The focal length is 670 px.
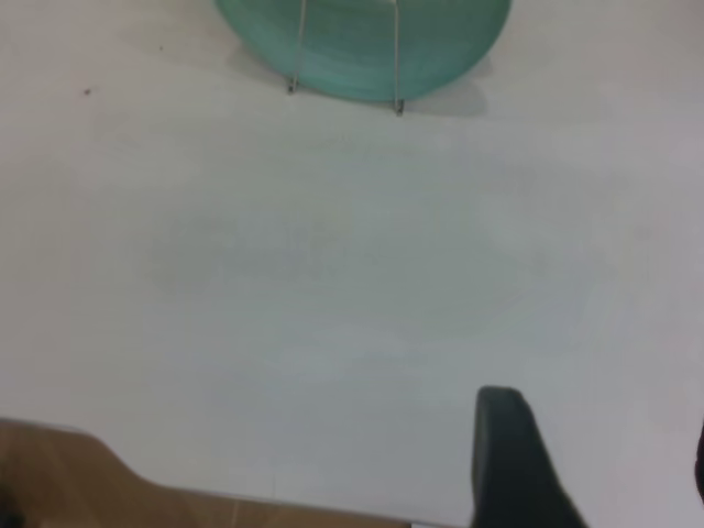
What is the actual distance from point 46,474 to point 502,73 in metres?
0.425

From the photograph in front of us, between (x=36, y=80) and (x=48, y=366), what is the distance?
0.737ft

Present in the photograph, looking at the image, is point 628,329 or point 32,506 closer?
point 32,506

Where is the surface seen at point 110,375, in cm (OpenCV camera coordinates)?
(-14.5, 6.6, 41.6)

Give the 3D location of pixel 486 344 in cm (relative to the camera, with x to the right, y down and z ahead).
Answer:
(9.1, 4.9, 43.5)

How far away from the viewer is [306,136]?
495 millimetres

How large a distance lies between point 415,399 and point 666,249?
0.210 m

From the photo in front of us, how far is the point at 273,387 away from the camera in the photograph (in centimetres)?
41.7

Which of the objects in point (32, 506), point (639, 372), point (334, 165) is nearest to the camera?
point (32, 506)

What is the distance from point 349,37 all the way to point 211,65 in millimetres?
108

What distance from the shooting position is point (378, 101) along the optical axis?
0.511 meters

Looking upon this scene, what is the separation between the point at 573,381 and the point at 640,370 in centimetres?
4.5

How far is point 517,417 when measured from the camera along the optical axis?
0.111m

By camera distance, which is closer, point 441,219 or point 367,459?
point 367,459

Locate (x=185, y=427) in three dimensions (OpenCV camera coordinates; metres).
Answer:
(-0.097, 0.095, 0.405)

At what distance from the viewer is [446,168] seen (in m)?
0.489

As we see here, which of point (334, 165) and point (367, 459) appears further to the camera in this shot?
point (334, 165)

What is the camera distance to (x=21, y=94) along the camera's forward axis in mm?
499

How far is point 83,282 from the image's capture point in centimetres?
44.1

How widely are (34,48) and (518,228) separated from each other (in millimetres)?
388

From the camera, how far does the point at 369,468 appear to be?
0.400 meters

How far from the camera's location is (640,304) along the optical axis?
0.452 m

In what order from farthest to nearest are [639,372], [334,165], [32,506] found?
[334,165]
[639,372]
[32,506]
